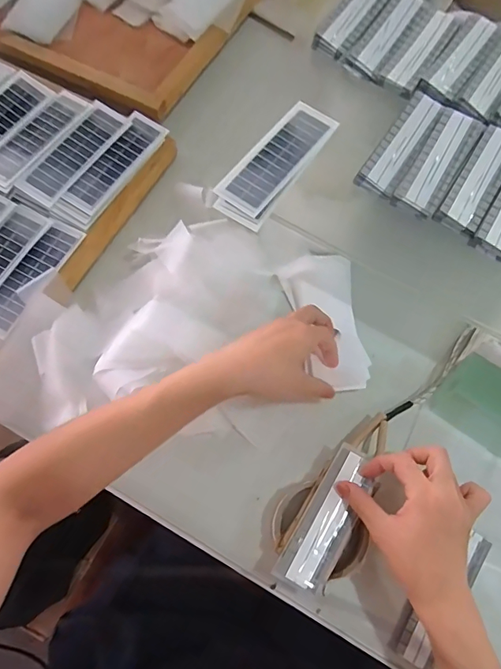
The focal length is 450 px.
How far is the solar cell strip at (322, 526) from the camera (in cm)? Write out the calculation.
Opposite edges: (361, 452), (294, 586)
Real span ≈ 13.5 cm
Span in the image = sqrt((361 - 294)^2 + (586 - 452)^2) = 150 px
Depth = focal length * real span / span in the image = 450 * 13.5 / 150 = 40.5 cm
